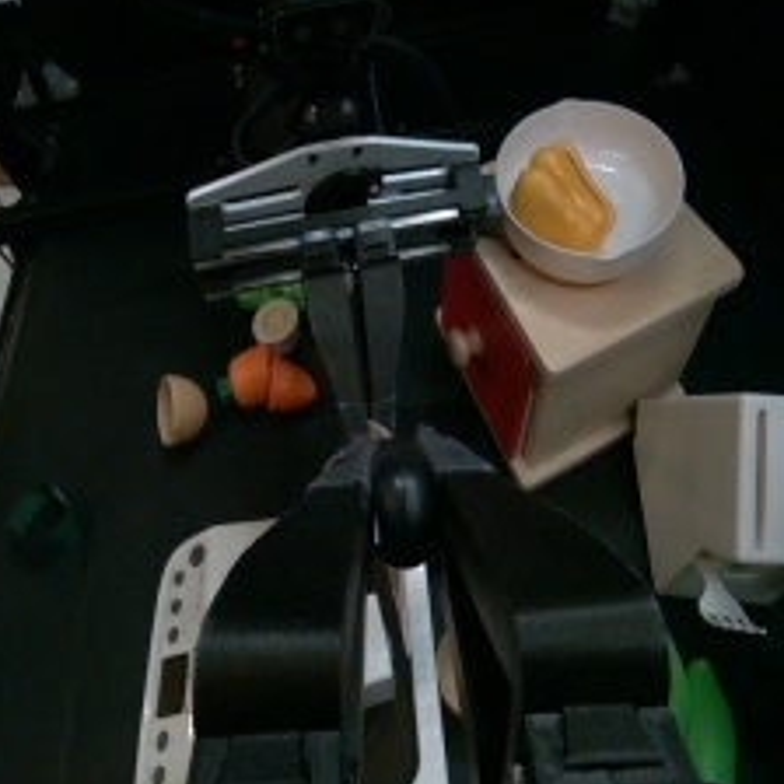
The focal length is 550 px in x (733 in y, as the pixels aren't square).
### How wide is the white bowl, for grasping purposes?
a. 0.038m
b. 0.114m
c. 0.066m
b.

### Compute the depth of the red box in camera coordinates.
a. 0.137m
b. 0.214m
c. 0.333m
c.

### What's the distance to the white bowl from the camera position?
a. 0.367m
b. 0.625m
a.

